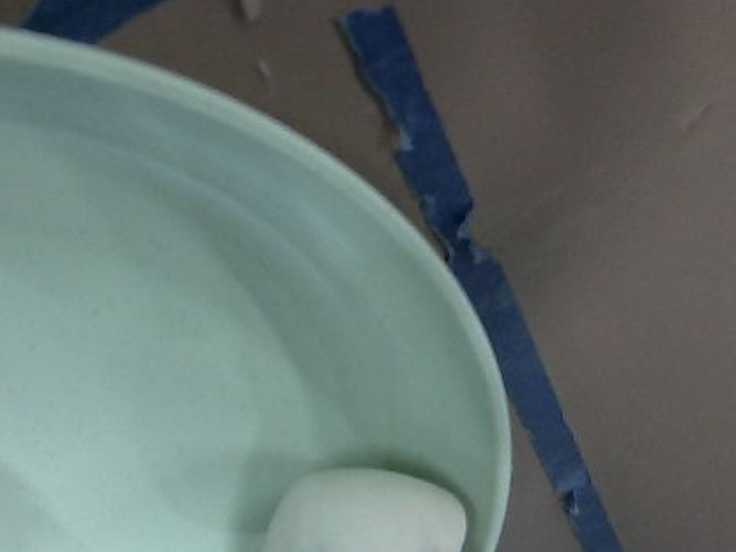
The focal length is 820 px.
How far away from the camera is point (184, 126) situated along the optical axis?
0.379 ft

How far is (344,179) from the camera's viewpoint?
0.399 ft

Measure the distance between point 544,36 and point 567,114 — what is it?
1.6cm

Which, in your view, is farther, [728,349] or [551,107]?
[728,349]

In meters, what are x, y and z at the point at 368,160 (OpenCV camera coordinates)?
(0.000, -0.020, 0.147)

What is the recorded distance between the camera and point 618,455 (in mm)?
209

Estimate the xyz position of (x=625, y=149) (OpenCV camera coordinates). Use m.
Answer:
(0.049, -0.024, 0.163)

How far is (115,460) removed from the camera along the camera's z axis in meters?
0.158

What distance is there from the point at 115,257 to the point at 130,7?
0.040 meters

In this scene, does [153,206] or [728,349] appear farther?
[728,349]

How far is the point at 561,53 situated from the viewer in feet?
0.487

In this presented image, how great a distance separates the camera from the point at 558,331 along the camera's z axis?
182 millimetres

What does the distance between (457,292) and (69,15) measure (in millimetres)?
73

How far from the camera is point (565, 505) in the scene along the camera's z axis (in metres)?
0.213

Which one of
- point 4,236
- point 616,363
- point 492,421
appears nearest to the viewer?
point 4,236

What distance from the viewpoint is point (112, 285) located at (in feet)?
0.456

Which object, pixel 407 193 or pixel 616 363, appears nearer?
pixel 407 193

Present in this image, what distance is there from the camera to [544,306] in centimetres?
17.7

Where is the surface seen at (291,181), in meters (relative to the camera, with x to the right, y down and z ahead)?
(-0.012, -0.014, 0.124)

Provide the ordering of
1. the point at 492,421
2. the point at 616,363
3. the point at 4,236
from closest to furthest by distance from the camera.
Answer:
the point at 4,236 → the point at 492,421 → the point at 616,363

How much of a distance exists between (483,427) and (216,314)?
54mm

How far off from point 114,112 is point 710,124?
0.114 metres
